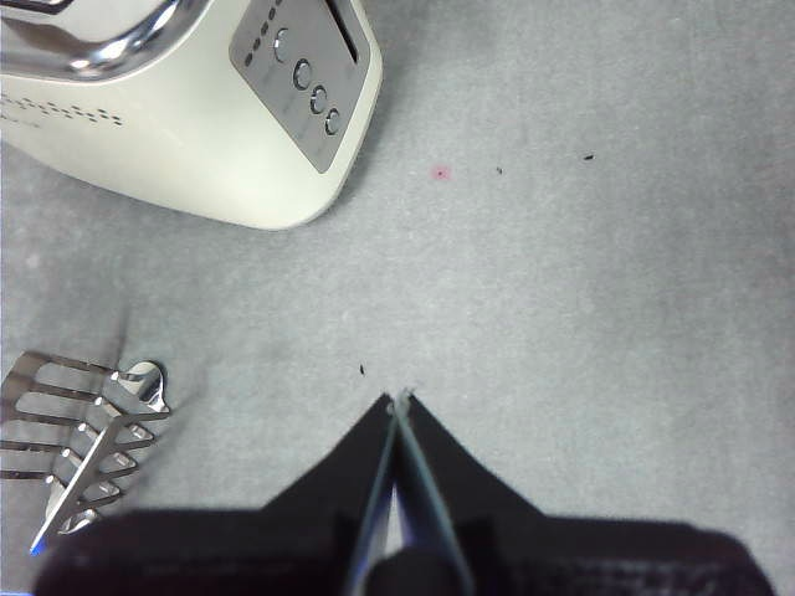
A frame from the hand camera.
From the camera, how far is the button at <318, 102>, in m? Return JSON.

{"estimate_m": 0.287}

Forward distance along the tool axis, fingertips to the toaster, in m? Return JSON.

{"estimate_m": 0.131}

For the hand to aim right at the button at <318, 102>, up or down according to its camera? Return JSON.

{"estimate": "up"}

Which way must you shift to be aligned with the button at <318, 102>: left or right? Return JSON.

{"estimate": "left"}

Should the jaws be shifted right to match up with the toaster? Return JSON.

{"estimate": false}

